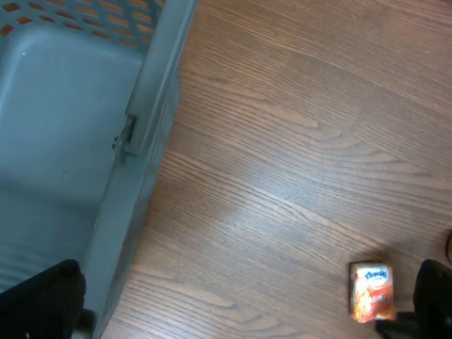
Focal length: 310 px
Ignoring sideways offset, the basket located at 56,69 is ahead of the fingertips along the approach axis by 35.4 centimetres.
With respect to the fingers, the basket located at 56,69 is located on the left.
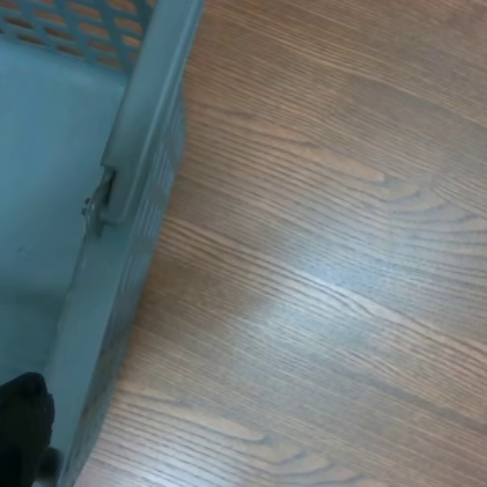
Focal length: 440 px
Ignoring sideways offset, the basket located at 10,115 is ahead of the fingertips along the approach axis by 34.6 centimetres.
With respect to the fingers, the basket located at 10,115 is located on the left.
